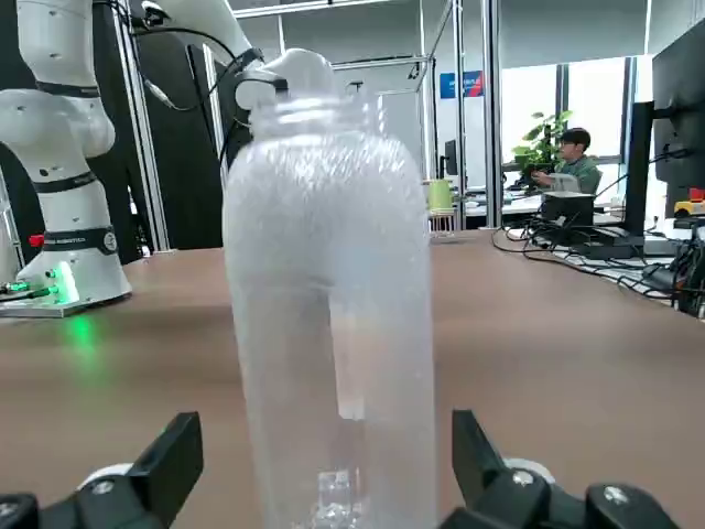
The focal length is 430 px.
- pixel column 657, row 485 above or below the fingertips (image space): Below.
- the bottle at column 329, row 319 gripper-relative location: Left by 0.1 centimetres, up by 3.3 centimetres, forward by 1.2 centimetres.
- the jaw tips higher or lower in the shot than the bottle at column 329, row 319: Lower.
